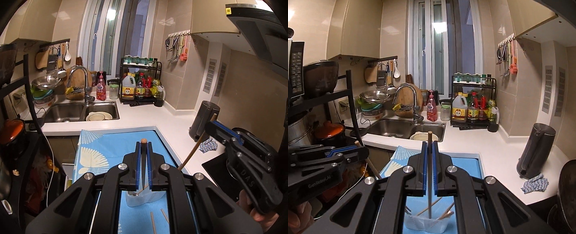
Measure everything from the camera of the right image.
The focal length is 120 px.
- What's the distance to the spot at 426,13 from the camera position? Answer in cm.
= 101.5
- What's the distance to the spot at 392,163 from the camera position? Answer in cm.
= 62.6
- What's the distance to the spot at 416,149 from the camera position? Answer in cm.
= 72.6
- What's the distance to the spot at 361,40 from the camera position? Answer in cm.
= 81.5
- What's the distance to the spot at 450,78 from the camera position? Answer in cm.
= 120.9
- What's the distance to the spot at 483,162 from the camera position? Answer in cm.
= 57.7
- the depth at the spot at 420,14? Answer in cm.
= 104.3
- Quick check: how far is the spot at 392,163 from the spot at 361,40? Answer in cm.
= 104.1
